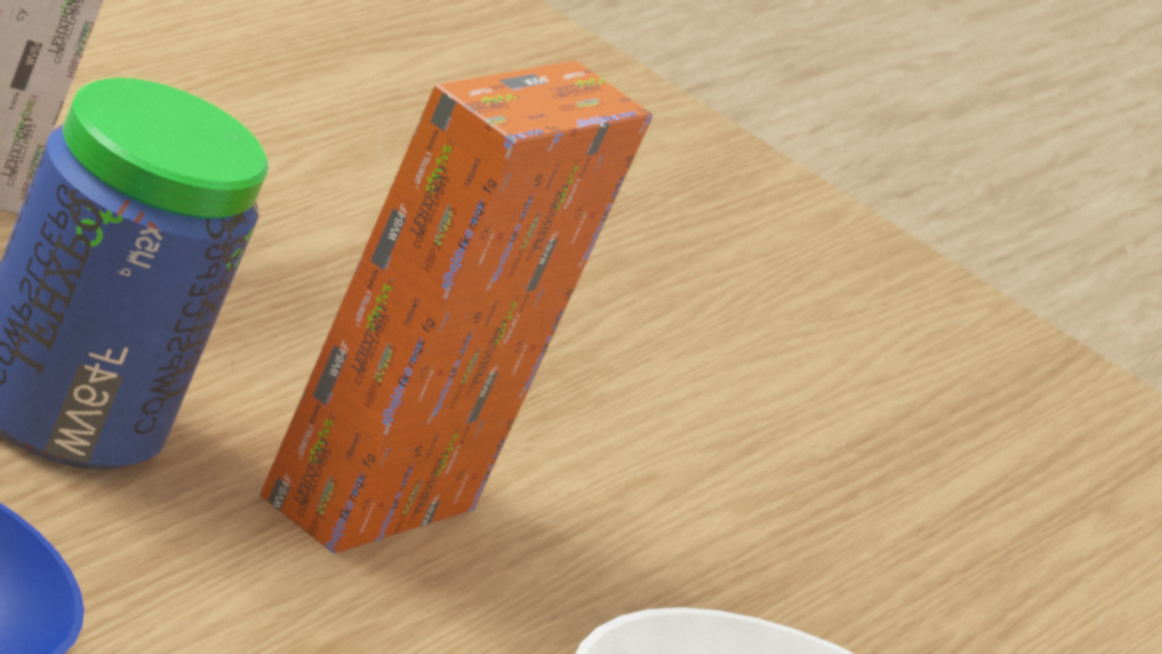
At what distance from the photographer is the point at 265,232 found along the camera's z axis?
5.492 ft

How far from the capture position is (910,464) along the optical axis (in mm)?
1726

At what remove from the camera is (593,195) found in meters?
1.469

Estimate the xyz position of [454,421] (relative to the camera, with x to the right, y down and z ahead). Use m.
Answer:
(-0.045, 0.034, 1.486)

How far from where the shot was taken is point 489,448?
1521 millimetres

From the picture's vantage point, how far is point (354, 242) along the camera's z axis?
1699mm

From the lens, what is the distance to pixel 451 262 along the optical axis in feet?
4.671

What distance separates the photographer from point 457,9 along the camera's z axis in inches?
77.21

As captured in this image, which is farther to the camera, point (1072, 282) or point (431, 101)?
point (1072, 282)

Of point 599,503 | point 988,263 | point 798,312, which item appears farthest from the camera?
point 988,263

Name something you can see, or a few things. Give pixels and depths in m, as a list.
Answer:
- box (454,302): 1.433 m

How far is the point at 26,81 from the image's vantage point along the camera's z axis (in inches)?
61.88

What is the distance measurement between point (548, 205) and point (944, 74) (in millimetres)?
3555

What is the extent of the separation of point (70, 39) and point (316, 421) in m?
0.199

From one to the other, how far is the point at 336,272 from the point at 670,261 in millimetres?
195

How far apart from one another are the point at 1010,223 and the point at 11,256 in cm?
326.6

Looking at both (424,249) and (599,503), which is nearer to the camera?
(424,249)

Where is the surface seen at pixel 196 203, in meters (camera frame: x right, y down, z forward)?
(-0.130, -0.042, 1.407)
